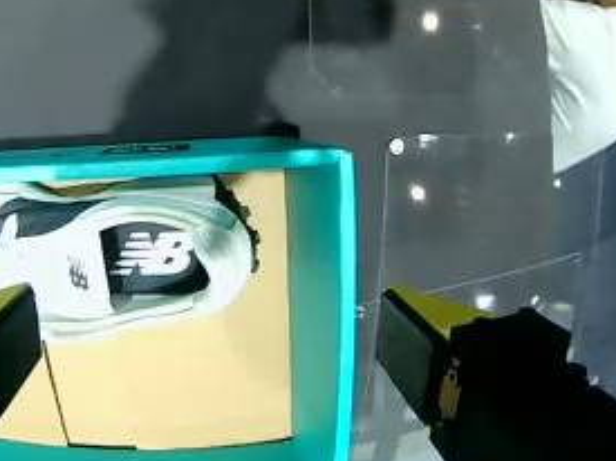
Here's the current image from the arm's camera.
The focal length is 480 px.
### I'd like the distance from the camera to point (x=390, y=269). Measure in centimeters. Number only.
42.5

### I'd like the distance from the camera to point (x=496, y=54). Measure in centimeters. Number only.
40.6

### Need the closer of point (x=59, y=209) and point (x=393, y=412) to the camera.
point (x=59, y=209)

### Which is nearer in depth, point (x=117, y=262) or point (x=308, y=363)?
point (x=117, y=262)

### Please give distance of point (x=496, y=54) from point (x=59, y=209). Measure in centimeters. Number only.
39.4

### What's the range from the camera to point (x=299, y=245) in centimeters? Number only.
35.3

